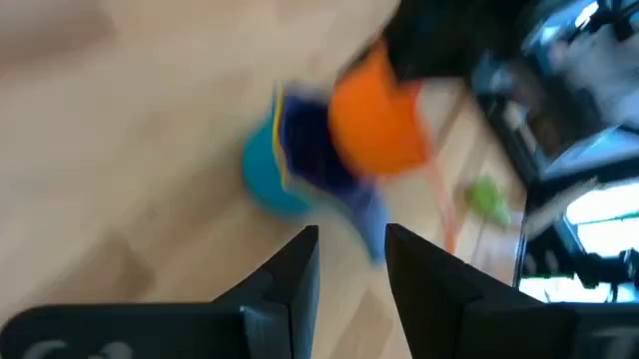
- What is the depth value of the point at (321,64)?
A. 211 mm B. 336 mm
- B.
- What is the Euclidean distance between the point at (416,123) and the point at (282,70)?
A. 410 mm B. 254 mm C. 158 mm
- C.
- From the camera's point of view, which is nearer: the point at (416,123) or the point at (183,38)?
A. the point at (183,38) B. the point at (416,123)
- B.
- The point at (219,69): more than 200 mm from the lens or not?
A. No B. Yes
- B.
